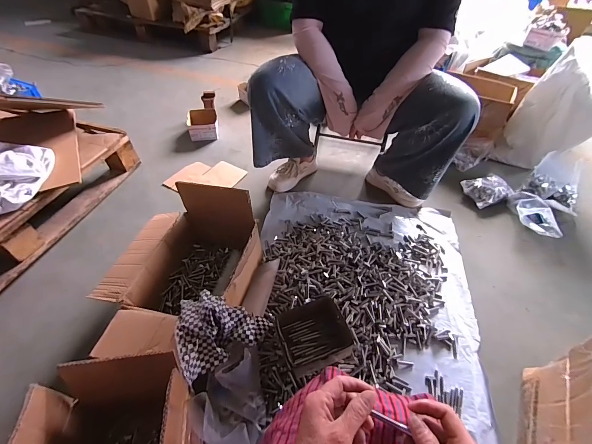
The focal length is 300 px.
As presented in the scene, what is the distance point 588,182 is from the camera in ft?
4.57

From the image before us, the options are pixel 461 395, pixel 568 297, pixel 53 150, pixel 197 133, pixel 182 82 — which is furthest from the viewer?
pixel 182 82

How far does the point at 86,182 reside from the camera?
50.63 inches

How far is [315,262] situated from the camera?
93.4 centimetres

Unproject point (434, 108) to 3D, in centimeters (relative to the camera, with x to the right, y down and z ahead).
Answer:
(41.1, -33.7, 88.9)

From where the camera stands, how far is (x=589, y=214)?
1287 mm

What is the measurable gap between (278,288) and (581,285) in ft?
3.44

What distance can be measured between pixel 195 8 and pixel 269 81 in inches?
75.57

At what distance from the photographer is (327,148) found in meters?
1.49

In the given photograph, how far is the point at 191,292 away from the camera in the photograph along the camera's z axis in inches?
35.30

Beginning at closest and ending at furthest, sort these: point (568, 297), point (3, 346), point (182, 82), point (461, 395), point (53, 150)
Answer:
point (461, 395) → point (3, 346) → point (568, 297) → point (53, 150) → point (182, 82)

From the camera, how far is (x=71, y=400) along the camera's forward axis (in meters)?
0.59

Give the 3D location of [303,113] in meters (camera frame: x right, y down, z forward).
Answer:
(0.023, -0.359, 0.995)

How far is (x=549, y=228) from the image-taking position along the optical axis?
1127 mm

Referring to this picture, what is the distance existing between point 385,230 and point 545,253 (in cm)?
61.3

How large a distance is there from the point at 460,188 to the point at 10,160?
5.474 feet

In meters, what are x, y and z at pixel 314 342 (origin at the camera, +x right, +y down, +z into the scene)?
(0.046, 0.298, 0.740)

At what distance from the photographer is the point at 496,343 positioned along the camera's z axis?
2.877 ft

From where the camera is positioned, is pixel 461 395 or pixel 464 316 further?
pixel 464 316

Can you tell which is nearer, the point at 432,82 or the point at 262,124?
the point at 432,82

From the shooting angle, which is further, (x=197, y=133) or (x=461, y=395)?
(x=197, y=133)

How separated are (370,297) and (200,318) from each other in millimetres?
458

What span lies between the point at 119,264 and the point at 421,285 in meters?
0.91
